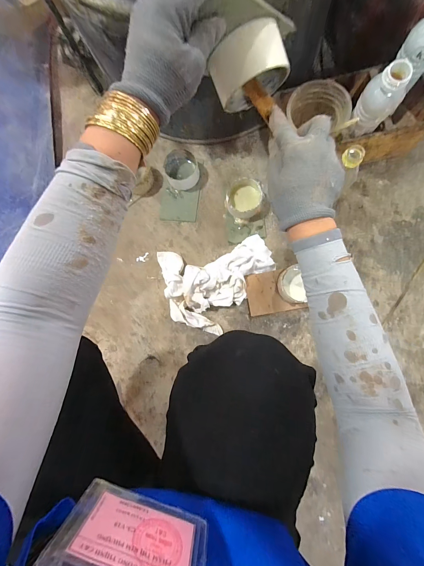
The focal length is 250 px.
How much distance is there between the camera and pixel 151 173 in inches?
25.68

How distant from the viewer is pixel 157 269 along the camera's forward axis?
0.640 meters

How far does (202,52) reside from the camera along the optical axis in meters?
0.230

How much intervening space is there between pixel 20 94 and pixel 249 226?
0.783 m

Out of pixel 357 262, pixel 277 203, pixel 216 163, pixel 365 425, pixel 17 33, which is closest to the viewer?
pixel 365 425

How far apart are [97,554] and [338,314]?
0.269 meters

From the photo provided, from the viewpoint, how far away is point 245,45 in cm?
26.5

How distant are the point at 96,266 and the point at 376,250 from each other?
24.11 inches

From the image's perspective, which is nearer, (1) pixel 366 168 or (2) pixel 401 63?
(2) pixel 401 63

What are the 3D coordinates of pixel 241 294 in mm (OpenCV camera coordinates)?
(69, 27, 596)

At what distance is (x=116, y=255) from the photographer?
651 millimetres

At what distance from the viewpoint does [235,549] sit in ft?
0.634

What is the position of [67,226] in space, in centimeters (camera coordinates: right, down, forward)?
(-11.7, -4.6, 20.5)

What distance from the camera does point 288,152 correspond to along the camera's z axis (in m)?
0.277

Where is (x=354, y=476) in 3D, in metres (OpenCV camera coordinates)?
(0.121, 0.165, 0.216)

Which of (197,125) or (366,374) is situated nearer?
(366,374)

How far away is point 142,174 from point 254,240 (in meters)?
0.328

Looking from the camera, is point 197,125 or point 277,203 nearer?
point 277,203

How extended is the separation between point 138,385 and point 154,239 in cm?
36.3

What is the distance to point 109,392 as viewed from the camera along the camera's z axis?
0.375 meters

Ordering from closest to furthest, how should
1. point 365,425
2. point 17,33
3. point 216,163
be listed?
point 365,425 → point 216,163 → point 17,33

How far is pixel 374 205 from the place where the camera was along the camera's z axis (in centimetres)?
60.5

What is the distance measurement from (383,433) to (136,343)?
0.524 metres
